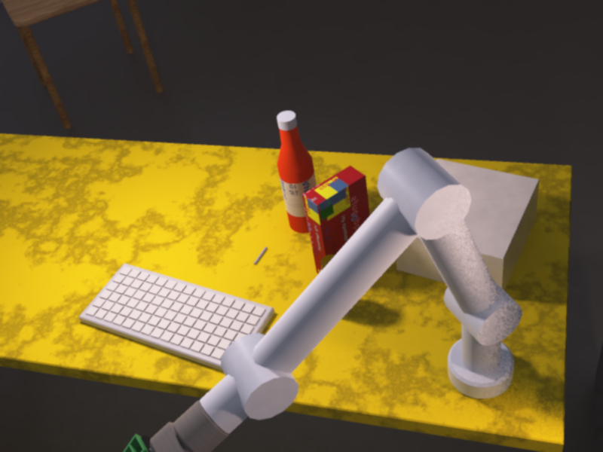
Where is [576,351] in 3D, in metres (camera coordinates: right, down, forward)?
(0.673, 0.307, 1.872)

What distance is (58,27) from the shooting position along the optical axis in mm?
3547

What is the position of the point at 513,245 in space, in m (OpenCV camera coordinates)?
(0.324, 0.031, 1.169)

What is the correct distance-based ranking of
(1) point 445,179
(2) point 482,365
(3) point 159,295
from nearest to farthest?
(1) point 445,179
(2) point 482,365
(3) point 159,295

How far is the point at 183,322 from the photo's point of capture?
3.996 feet

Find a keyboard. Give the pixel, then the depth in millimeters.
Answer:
(174, 314), 1230 millimeters

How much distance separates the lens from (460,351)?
1.078m

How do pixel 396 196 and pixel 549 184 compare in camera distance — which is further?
pixel 549 184

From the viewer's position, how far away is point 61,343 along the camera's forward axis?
1242 millimetres

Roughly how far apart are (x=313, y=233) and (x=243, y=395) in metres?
0.386

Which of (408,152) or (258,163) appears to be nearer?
(408,152)

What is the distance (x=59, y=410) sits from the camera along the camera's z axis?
77.21 inches

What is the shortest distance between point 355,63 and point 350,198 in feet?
6.194

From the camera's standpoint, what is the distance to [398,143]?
8.411 ft

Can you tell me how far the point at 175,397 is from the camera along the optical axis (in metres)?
1.941

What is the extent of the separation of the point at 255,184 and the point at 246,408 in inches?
26.05

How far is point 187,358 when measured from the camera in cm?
117.9

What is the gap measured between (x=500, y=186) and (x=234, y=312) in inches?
18.62
